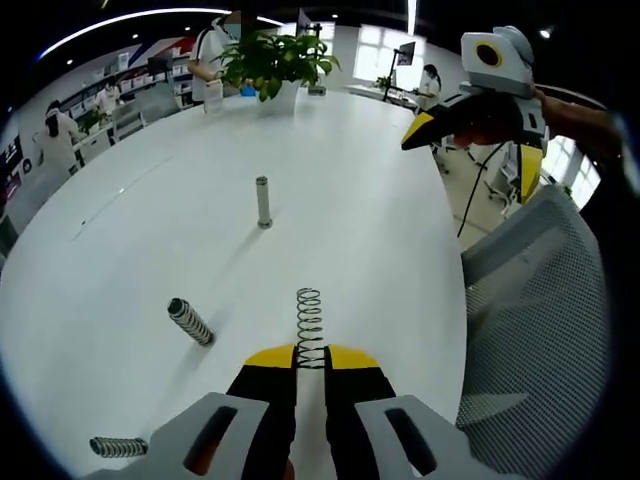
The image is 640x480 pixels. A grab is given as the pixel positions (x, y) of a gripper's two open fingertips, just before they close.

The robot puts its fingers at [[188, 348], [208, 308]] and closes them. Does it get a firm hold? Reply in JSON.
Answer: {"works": true}

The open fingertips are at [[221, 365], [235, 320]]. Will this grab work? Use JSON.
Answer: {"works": false, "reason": "misses"}

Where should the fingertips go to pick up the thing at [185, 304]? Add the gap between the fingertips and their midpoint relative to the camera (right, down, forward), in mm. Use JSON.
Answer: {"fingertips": [[163, 344], [227, 307]], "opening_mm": 57, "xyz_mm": [-83, 53, 122]}

